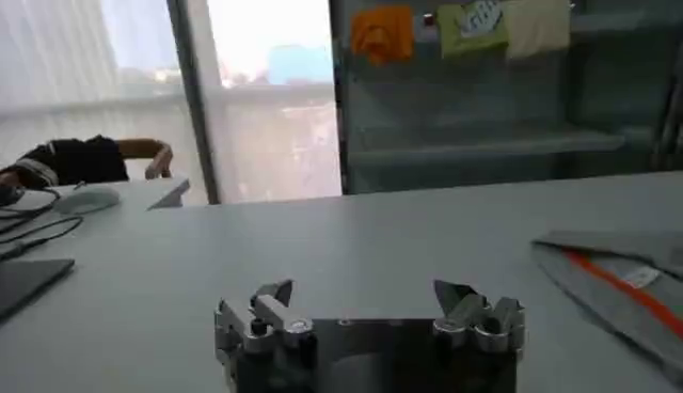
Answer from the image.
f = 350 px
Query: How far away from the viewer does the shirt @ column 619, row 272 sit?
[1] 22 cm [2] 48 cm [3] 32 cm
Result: 3
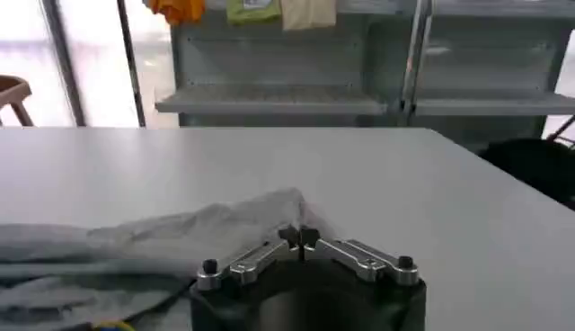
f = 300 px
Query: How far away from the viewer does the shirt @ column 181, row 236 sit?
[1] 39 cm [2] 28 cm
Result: 2
